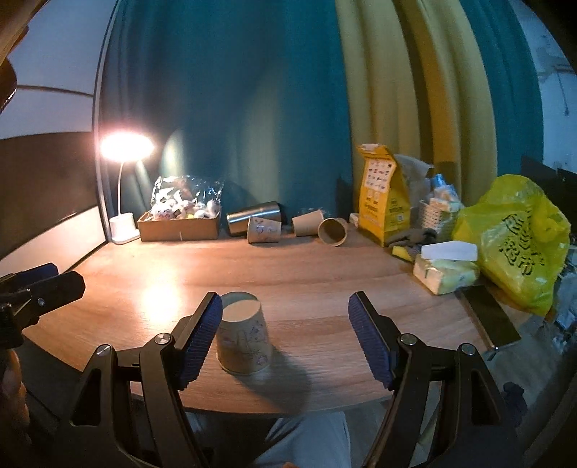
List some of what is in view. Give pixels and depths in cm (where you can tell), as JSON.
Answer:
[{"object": "lit desk lamp", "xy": [124, 151], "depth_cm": 52.0}, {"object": "green plastic bag", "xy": [516, 241]}, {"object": "tissue pack", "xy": [445, 266], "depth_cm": 33.0}, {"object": "yellow bag", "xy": [384, 202], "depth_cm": 50.9}]

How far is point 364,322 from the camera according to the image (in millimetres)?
93

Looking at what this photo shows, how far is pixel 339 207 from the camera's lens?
2.418 ft

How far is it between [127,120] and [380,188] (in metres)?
0.81

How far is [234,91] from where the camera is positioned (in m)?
0.56

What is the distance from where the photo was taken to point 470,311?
0.27 metres

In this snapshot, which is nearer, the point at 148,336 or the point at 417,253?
the point at 148,336

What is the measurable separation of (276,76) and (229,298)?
642 mm

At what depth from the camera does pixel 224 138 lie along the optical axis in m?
0.62

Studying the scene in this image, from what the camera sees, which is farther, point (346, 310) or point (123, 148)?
point (123, 148)

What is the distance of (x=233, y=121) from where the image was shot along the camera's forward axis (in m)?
0.61

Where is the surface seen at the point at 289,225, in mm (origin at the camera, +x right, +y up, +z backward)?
(11, 33, -711)

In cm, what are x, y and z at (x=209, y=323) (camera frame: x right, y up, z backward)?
(-3.6, -4.1, -9.4)

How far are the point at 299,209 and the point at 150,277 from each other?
48.4 cm

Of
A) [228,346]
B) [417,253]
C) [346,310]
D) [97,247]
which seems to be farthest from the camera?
[97,247]

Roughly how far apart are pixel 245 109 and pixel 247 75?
0.384ft

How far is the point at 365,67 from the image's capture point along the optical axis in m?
0.54

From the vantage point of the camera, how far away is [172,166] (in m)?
0.62
